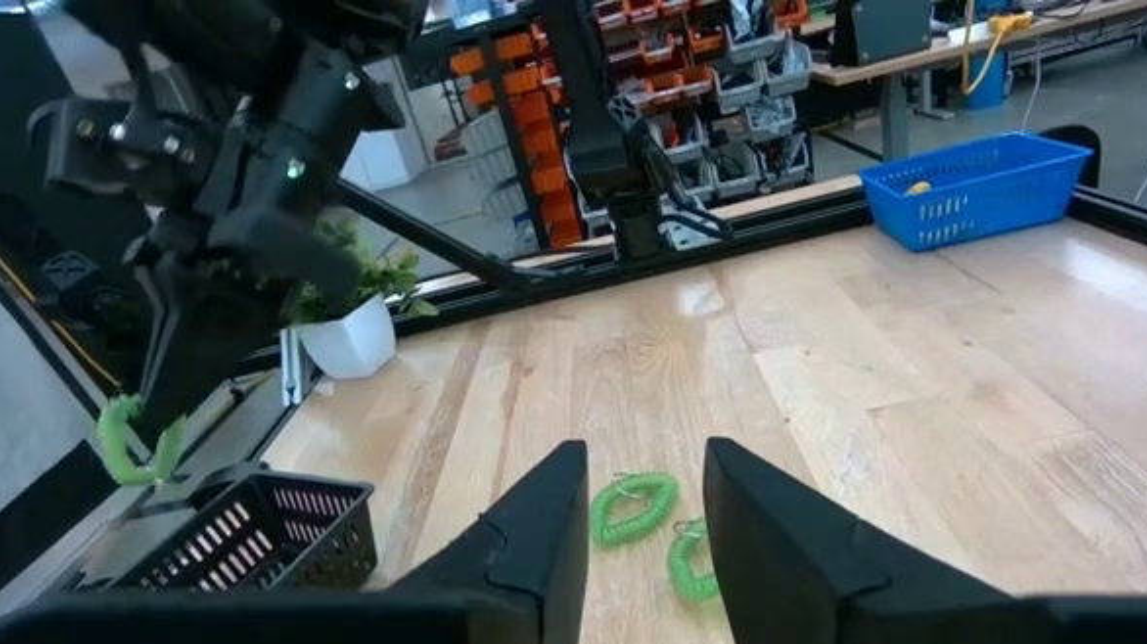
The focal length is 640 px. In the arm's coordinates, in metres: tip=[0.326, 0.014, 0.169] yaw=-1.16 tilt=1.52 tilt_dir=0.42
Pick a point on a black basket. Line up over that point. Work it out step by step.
Black basket: pixel (278, 535)
Where the gripper would land: below the picture
Error right in the picture ≈ -0.253 m
Error up in the picture ≈ 0.233 m
Picture right, in the arm's axes = (cos(yaw), sin(yaw)) = (cos(-1.16), sin(-1.16)) = (0.399, -0.917)
Picture up, in the arm's axes = (-sin(yaw), cos(yaw)) = (0.917, 0.399)
Move = error right × picture right + error up × picture up = -0.253 × (0.399, -0.917) + 0.233 × (0.917, 0.399) = (0.113, 0.325) m
New position = tip + move = (0.326, 0.014) + (0.113, 0.325) = (0.439, 0.339) m
Distance to move = √(0.113² + 0.325²) = 0.344 m
Lined up to begin with (within 0.02 m)? 0.344 ≥ 0.02, so no
